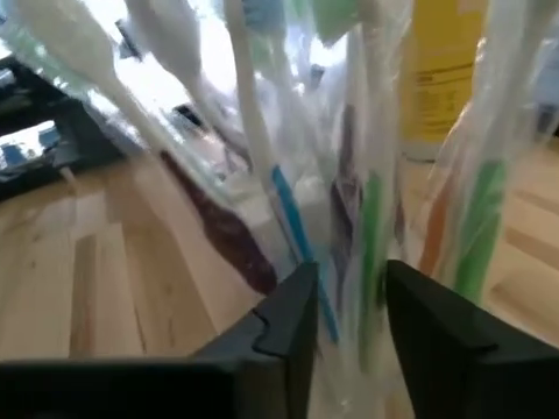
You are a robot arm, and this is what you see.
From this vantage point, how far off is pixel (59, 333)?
27.8 cm.
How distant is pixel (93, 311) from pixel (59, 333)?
2.4 cm.
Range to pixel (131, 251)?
34.5 cm.
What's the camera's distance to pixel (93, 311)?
28.9 cm.
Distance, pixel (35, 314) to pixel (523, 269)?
34.4 cm.
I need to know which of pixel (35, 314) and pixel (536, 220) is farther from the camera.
Pixel (35, 314).
